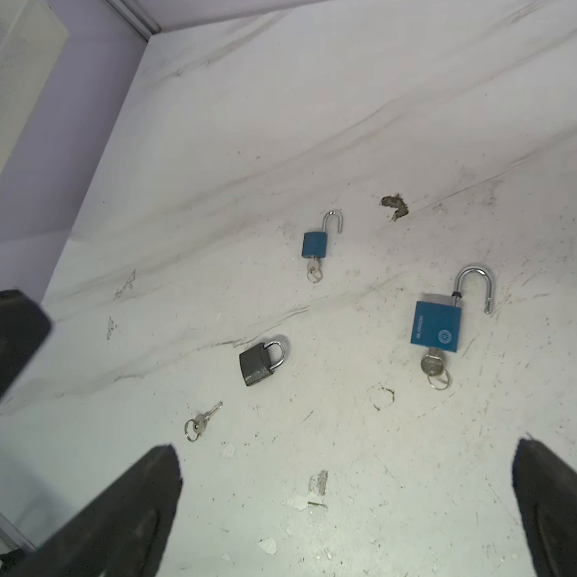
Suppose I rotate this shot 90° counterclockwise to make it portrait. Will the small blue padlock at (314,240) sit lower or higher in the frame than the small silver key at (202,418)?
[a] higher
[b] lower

a

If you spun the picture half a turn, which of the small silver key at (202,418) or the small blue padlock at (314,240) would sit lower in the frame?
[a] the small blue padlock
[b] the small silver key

a

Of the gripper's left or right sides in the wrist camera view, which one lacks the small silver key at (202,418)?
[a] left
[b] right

b

